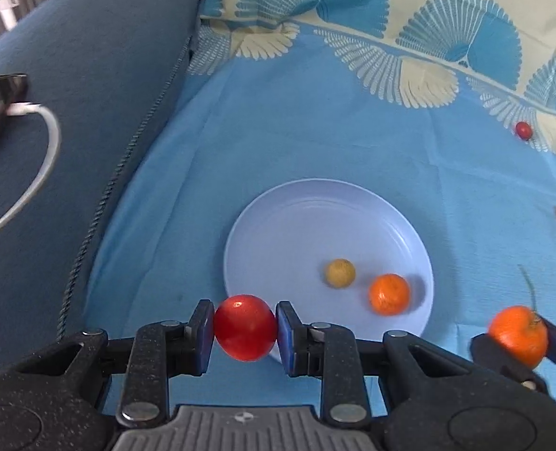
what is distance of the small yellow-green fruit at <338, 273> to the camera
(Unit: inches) 12.4 in
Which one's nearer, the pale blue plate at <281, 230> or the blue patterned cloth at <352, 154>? The pale blue plate
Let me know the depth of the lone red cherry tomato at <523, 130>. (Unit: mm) 490 mm
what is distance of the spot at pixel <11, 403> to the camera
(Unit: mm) 49 mm
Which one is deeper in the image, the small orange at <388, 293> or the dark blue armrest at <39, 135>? The small orange
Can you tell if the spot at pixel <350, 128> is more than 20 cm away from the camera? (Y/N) Y
